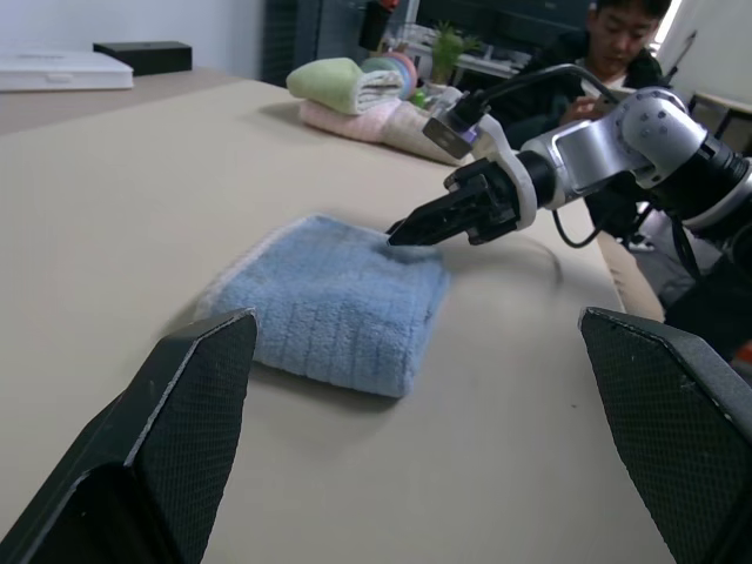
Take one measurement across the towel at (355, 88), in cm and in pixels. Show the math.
Physical span: about 15.2 cm
Opposite edges: (293, 73), (394, 98)
Span in pixels = sqrt((394 - 293)^2 + (98 - 73)^2) = 104 px
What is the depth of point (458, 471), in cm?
21.4
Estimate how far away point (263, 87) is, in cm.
80.9
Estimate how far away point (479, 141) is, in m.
0.350
